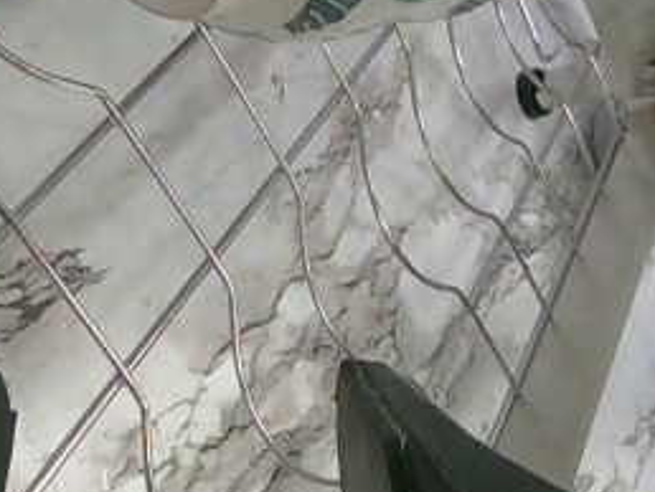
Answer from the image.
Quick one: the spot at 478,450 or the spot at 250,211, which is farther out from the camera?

The spot at 250,211.

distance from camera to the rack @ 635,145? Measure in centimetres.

Around 42.4 centimetres.

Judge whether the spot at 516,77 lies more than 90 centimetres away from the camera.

No.

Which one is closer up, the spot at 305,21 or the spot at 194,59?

The spot at 305,21.

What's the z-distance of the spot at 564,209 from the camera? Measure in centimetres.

Around 49.8 centimetres.

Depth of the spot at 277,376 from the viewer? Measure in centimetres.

Around 31.2 centimetres.

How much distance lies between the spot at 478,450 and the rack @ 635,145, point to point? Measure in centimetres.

Around 34.0 centimetres.

